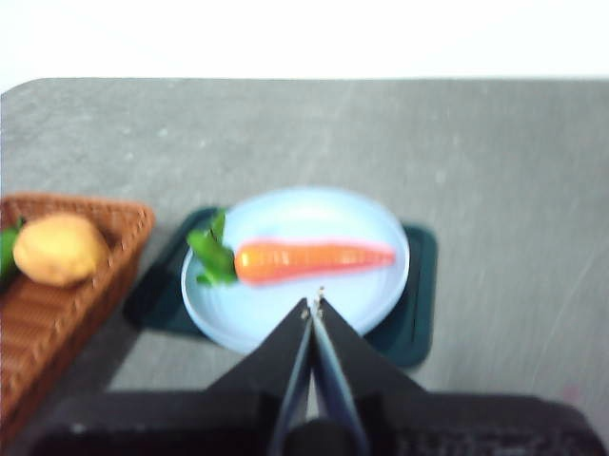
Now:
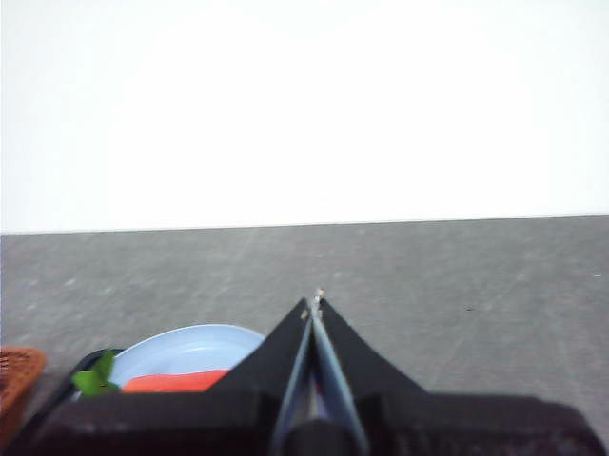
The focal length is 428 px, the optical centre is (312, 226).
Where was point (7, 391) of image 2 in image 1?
[122, 248]
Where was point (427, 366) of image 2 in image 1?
[574, 257]
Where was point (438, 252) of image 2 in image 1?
[585, 119]
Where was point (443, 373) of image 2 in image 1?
[595, 268]
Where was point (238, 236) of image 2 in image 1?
[335, 89]
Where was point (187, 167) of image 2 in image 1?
[280, 0]
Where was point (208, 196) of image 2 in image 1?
[302, 38]
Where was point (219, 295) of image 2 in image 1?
[320, 157]
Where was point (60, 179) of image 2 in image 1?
[140, 14]
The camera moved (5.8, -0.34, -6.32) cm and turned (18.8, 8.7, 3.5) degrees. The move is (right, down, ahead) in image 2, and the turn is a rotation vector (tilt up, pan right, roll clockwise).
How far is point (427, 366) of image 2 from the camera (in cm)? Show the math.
Same point in image 1: (574, 257)
Lens distortion: small
Without the rotation = (574, 257) rotated by (-18.8, -8.7, -3.5) degrees = (512, 384)
Parallax in x = 512 − 427 = 85 px
Pixels from centre = 512 − 312 = 200 px
Depth = (focal length × move right − pixels from centre × move ahead) / parallax = (428 × 5.8 − 200 × (-6.32)) / 85 = (2482.4 − (-1264)) / 85 = 3746.4 / 85 = 44.1 cm
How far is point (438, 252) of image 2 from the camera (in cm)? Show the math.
Same point in image 1: (585, 119)
Lens distortion: small
Without the rotation = (585, 119) rotated by (-18.8, -8.7, -3.5) degrees = (492, 252)
Parallax in x = 492 − 438 = 54 px
Pixels from centre = 492 − 312 = 180 px
Depth = (focal length × move right − pixels from centre × move ahead) / parallax = (428 × 5.8 − 180 × (-6.32)) / 54 = (2482.4 − (-1137.6)) / 54 = 3620 / 54 = 67.0 cm
